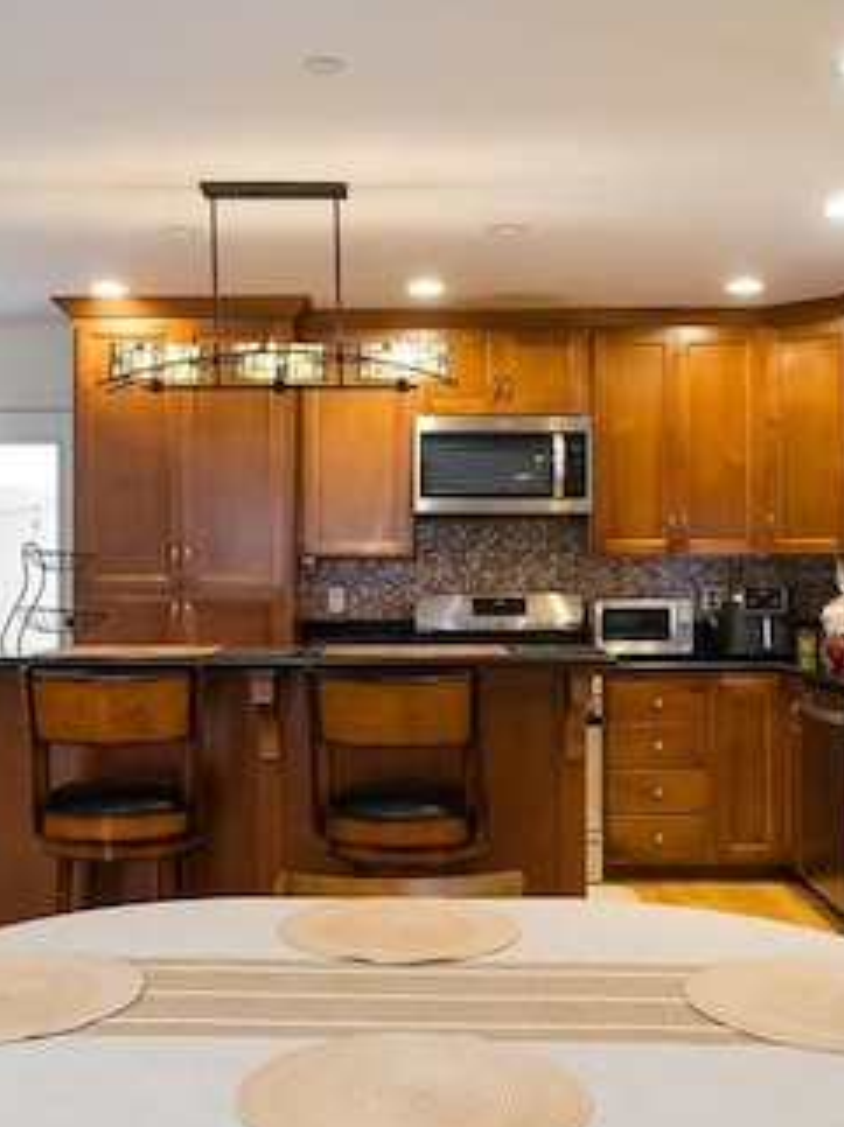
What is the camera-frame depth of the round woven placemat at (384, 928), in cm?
200.6
